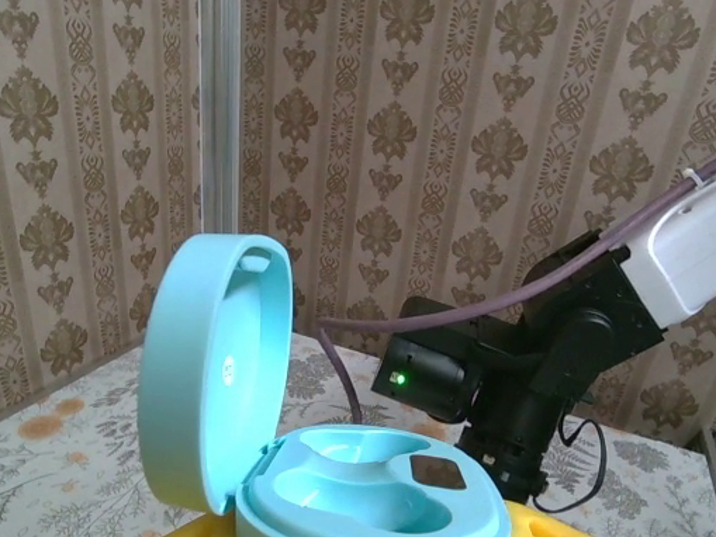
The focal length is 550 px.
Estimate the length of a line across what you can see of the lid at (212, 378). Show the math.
Actual size ≈ 4.1 cm
Edges: (194, 507), (233, 235)
Apparent size = √((233 - 194)² + (507 - 235)²) = 275 px
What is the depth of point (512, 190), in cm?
67.6
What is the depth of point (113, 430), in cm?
56.6
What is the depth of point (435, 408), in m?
0.36
